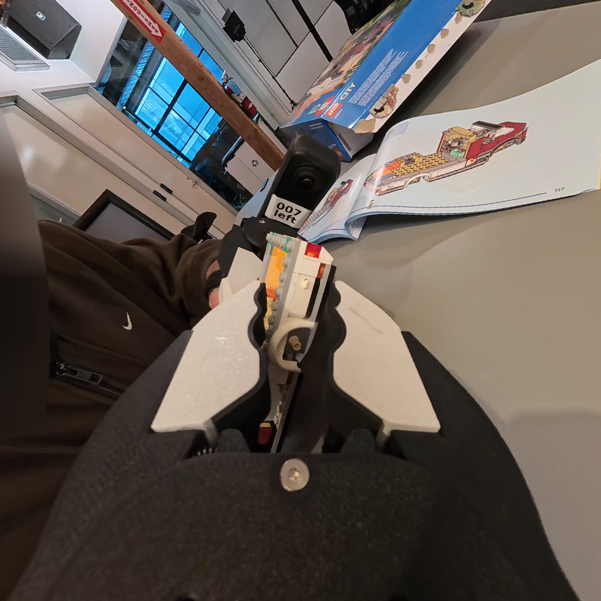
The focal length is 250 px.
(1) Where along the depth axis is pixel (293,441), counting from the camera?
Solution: 20.3 centimetres.
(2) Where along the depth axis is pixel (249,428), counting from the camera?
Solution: 7.5 centimetres.
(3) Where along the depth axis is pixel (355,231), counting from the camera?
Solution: 27.8 centimetres.
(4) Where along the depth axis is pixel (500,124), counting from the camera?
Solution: 21.1 centimetres.
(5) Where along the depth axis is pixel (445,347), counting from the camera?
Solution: 15.9 centimetres.
